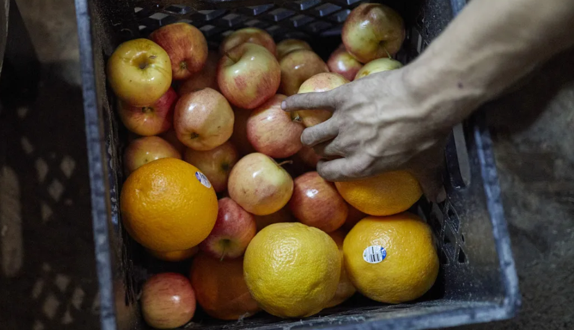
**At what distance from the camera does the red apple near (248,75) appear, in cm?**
63.7 cm.

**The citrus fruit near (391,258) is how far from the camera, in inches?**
23.4 in.

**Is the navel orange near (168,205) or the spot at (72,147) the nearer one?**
The navel orange near (168,205).

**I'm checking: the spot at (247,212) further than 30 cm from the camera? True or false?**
True.

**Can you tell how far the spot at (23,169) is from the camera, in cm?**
82.8 cm.

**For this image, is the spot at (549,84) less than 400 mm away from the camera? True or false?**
False.

